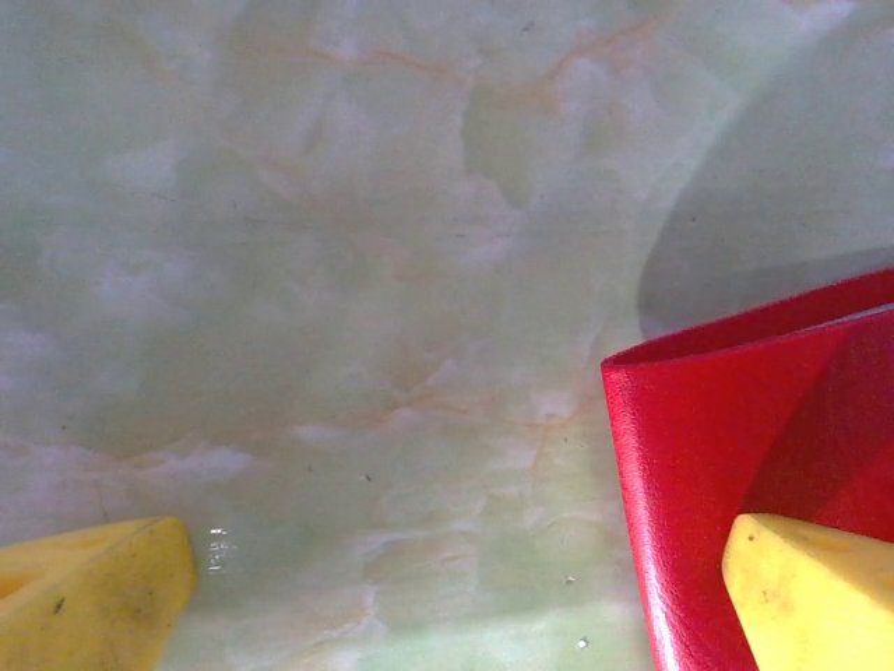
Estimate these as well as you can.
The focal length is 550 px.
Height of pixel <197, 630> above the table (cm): 0.0
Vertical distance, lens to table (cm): 9.3
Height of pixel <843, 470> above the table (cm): 1.7
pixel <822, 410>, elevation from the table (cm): 1.7
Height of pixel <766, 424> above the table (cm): 1.6
